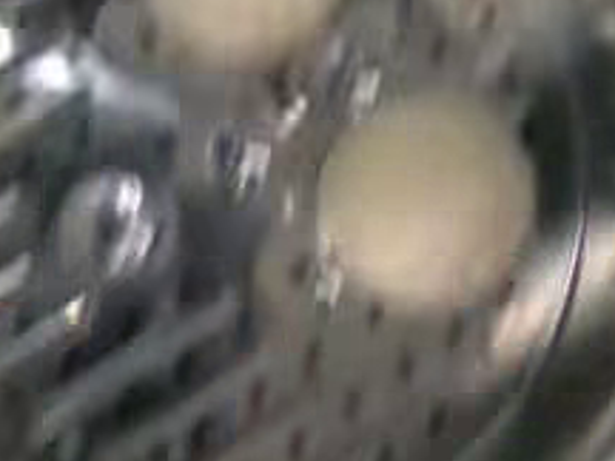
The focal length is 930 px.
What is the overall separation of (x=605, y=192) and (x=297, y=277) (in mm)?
109

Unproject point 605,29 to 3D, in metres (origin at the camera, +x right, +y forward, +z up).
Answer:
(0.095, 0.331, 0.065)

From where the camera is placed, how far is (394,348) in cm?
34.7

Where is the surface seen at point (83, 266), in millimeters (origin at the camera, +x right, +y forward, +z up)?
(-80, 326, -13)

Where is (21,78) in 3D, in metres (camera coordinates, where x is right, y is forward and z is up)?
(-0.105, 0.332, 0.056)

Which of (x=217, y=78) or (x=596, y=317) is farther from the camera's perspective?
(x=217, y=78)

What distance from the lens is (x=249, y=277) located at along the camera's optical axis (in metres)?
0.34

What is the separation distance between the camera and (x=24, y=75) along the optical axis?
33.2 cm

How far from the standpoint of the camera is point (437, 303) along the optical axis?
33.3cm

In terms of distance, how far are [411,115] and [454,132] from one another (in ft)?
0.05

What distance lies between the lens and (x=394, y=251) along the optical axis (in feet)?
1.06

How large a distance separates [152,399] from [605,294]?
0.15 meters

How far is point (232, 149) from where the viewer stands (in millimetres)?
347

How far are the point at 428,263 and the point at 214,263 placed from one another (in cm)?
7.5

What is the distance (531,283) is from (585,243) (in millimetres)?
24

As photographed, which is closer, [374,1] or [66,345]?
[66,345]

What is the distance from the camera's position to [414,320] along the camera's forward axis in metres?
0.35

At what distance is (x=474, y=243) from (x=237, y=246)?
8.2 cm

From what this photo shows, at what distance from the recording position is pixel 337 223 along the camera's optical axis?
0.33 metres

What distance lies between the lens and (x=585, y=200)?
360 millimetres
